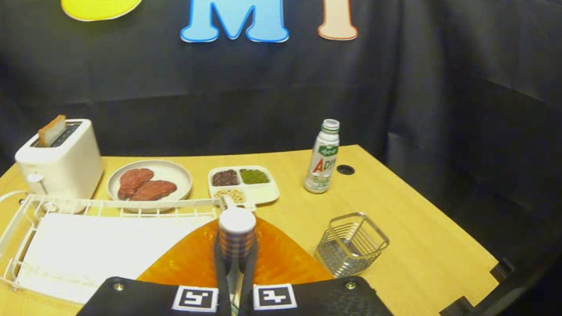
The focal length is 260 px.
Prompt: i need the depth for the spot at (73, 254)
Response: roughly 30.0 centimeters

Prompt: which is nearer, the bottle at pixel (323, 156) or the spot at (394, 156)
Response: the bottle at pixel (323, 156)

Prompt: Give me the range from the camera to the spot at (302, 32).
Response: roughly 77.5 centimeters

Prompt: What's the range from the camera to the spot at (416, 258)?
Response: roughly 42.9 centimeters

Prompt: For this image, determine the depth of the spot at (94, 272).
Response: roughly 28.9 centimeters

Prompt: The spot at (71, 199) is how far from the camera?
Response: roughly 35.4 centimeters

